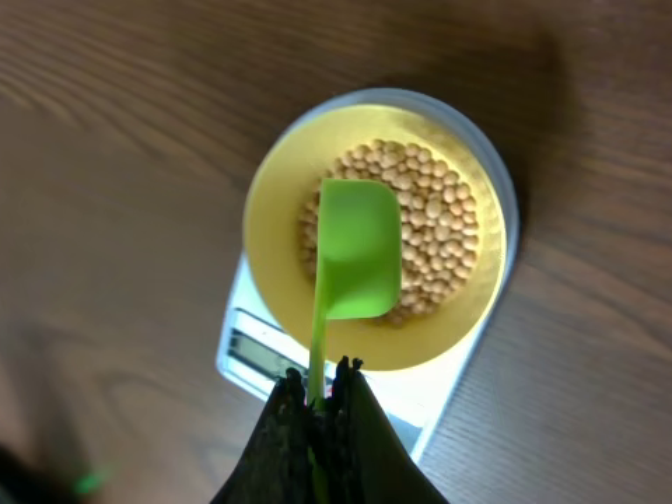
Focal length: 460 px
<question>Compute the depth of the surface at (182, 30) in camera coordinates.</question>
<answer>314 millimeters</answer>
<question>Compute the depth difference, the surface at (116, 329) minus the surface at (644, 90).</question>
<answer>158 millimeters</answer>
<question>In the actual world, the surface at (258, 461) is how far from the surface at (116, 329)?</question>
<answer>365 millimeters</answer>
